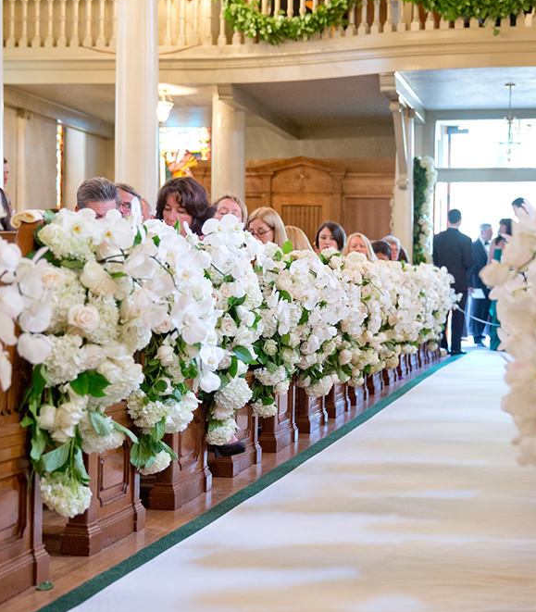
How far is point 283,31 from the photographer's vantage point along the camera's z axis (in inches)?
578

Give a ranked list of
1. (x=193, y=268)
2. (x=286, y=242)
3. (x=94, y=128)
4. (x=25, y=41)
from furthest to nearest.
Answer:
(x=94, y=128), (x=25, y=41), (x=286, y=242), (x=193, y=268)

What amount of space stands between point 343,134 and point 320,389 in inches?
505

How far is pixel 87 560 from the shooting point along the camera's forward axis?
13.1ft

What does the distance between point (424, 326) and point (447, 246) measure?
399cm

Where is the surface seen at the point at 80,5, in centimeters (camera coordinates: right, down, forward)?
(-267, -428, 1595)

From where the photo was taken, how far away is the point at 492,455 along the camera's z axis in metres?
6.30

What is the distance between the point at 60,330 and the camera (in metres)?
3.63

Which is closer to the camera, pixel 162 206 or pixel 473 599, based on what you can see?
pixel 473 599

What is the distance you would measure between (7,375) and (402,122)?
42.7 feet

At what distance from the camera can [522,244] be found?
2.40m

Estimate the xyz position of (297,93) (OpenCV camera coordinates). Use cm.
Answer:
(43, -308, 1622)

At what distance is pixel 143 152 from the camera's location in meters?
10.8

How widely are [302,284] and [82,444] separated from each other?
2548 millimetres

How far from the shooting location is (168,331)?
4.40 metres

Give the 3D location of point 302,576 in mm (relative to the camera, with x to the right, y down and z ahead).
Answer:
(114, 896, 3731)

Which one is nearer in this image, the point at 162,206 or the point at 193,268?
the point at 193,268

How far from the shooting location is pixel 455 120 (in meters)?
18.3

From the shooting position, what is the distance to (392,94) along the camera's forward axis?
14.6 meters

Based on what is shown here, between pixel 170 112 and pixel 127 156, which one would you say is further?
pixel 170 112

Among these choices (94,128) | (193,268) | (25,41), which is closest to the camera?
(193,268)

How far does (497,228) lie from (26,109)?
302 inches

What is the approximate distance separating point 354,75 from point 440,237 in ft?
8.21
